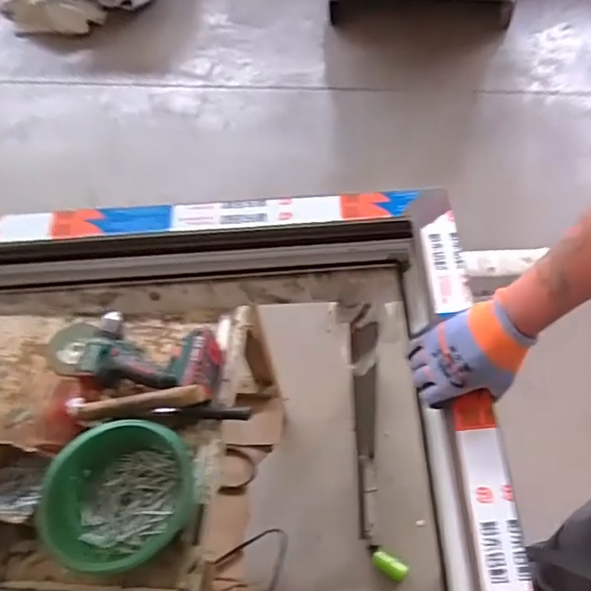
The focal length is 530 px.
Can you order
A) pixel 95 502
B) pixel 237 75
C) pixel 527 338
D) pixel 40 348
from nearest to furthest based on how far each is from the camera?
pixel 527 338 < pixel 95 502 < pixel 40 348 < pixel 237 75

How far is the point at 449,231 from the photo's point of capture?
708 mm

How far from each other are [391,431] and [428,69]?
5.858 feet

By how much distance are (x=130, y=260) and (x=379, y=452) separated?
2.858ft

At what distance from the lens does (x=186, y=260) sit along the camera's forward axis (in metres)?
0.790

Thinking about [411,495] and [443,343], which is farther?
[411,495]

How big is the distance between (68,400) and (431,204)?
639 millimetres

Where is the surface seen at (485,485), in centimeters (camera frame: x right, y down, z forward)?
(19.6, 19.6, 49.9)

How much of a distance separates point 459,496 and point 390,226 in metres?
0.376

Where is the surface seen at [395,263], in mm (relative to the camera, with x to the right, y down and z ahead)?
(146, -41, 764)

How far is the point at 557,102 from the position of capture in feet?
7.503

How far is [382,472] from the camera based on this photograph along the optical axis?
134.7 centimetres

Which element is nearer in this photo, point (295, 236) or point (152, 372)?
point (295, 236)

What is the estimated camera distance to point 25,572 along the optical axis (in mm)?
798

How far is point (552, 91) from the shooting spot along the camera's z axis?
2346mm

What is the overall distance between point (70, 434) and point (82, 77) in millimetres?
2216

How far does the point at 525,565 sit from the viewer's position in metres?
0.443

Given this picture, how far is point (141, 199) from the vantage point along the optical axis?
2782mm

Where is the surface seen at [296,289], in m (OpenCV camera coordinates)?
(0.007, -0.002, 0.778)

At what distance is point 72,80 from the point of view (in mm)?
2690

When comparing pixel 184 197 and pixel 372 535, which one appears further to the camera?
pixel 184 197

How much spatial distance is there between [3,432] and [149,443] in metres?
0.274

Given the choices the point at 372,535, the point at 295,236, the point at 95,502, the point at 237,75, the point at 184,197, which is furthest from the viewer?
the point at 184,197
